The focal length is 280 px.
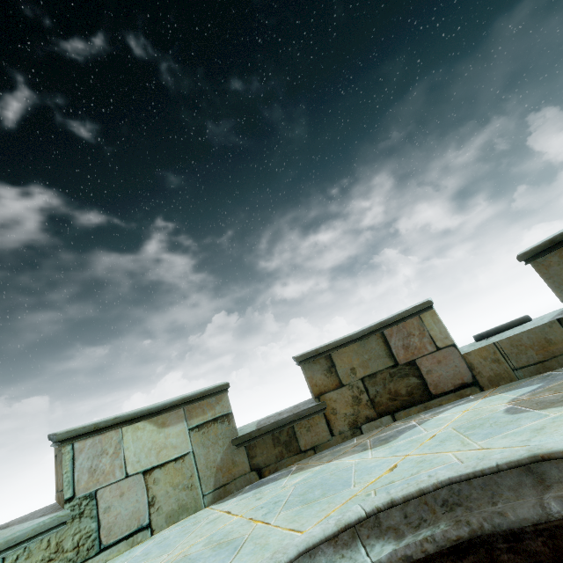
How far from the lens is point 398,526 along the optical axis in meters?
1.68

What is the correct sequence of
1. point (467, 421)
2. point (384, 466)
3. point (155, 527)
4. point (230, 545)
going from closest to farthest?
point (230, 545) < point (384, 466) < point (467, 421) < point (155, 527)

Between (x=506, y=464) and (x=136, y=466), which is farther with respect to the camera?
(x=136, y=466)

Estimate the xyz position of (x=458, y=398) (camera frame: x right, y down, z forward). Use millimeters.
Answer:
(2551, 1690, 4051)

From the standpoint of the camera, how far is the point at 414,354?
14.4ft

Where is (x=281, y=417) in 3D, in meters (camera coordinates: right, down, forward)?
(0.01, 2.16, 4.46)

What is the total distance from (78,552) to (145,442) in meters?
1.11

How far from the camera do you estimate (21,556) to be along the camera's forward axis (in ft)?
8.94

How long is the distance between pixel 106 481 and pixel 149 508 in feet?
2.06

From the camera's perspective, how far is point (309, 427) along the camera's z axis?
439 cm

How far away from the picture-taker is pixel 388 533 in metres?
1.67

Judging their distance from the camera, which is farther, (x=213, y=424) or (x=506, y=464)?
(x=213, y=424)

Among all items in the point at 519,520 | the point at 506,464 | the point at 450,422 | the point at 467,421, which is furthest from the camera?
the point at 450,422

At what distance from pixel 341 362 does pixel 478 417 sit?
6.83ft

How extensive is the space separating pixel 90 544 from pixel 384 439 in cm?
350

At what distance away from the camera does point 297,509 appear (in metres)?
2.36

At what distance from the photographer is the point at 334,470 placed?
10.0 feet

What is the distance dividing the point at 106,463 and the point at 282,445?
233 centimetres

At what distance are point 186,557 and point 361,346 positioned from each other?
3439mm

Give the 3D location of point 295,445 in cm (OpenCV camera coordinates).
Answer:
(21, 250, 429)

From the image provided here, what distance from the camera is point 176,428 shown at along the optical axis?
4.01m

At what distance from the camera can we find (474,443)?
2250mm

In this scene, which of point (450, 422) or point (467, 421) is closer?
point (467, 421)
